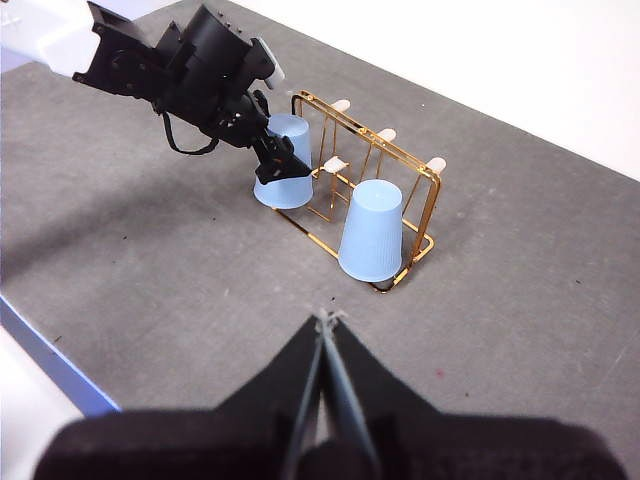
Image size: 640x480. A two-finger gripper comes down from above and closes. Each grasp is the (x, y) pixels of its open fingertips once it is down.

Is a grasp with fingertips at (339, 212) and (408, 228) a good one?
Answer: Yes

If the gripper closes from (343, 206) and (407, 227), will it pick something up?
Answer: Yes

